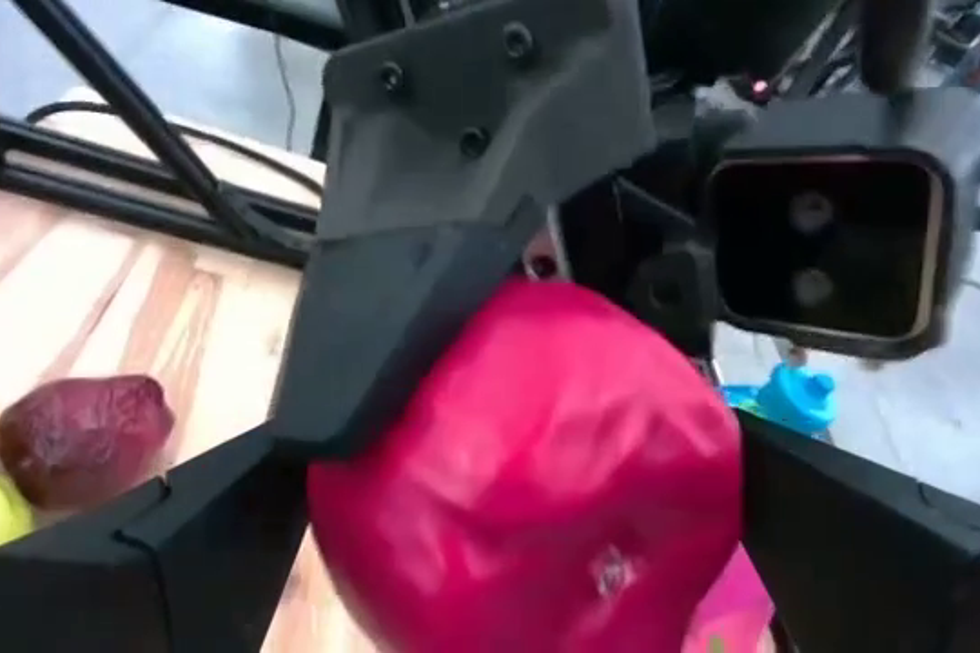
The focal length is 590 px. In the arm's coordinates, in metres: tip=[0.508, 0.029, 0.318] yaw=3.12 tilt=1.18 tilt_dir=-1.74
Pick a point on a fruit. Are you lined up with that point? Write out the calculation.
Fruit: pixel (536, 474)
Where the gripper would land if lowered vertically: (521, 429)
Offset right in the image ≈ -0.010 m, ignoring height (the point only appears right of the landing spot because of the viewpoint)
Offset up in the image ≈ -0.026 m
Image right, in the arm's axes = (cos(yaw), sin(yaw)) = (cos(3.12), sin(3.12)) = (-1.000, 0.022)
Image up, in the arm's axes = (-sin(yaw), cos(yaw)) = (-0.022, -1.000)
Move = offset right × image right + offset up × image up = -0.010 × (-1.000, 0.022) + (-0.026) × (-0.022, -1.000) = (0.011, 0.026) m
Target = tip + move = (0.508, 0.029) + (0.011, 0.026) = (0.519, 0.055) m
Distance to move = √(0.011² + 0.026²) = 0.028 m
Lined up (within 0.02 m)? 0.028 ≥ 0.02, so no
